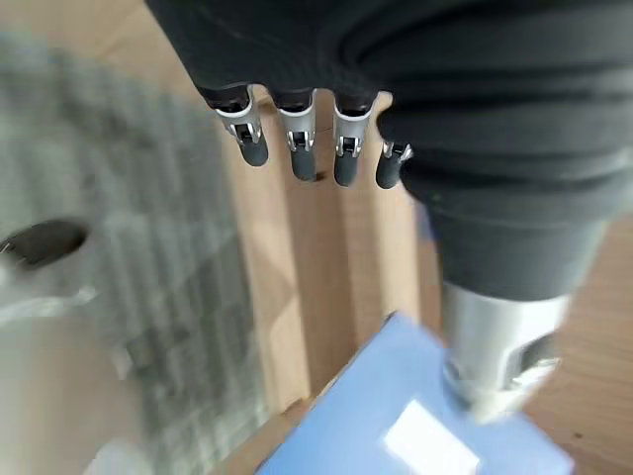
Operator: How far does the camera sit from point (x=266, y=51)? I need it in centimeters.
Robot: 6.8 cm
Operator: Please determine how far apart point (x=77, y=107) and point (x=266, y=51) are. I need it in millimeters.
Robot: 686 mm
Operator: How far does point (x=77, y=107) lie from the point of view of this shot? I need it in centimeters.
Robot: 55.6 cm
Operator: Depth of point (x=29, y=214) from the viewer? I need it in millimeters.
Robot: 522 mm
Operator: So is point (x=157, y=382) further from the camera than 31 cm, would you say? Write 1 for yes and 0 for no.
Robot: 1
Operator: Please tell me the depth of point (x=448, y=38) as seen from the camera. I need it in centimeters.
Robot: 4.5 cm
